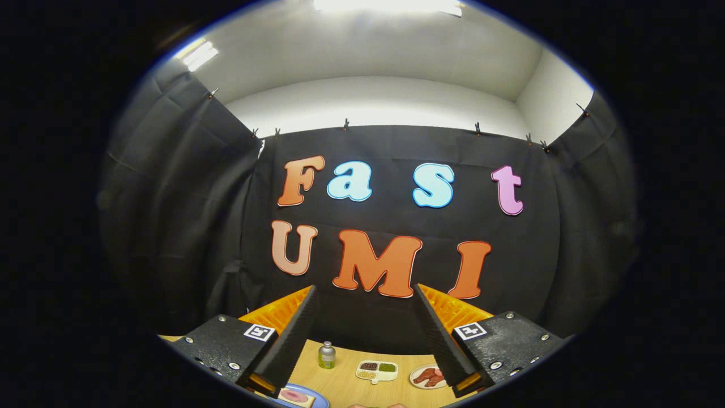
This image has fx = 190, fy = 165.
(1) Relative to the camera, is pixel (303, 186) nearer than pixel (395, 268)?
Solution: No
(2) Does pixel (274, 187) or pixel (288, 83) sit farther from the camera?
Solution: Pixel (288, 83)
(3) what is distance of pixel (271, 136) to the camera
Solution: Roughly 117.0 cm
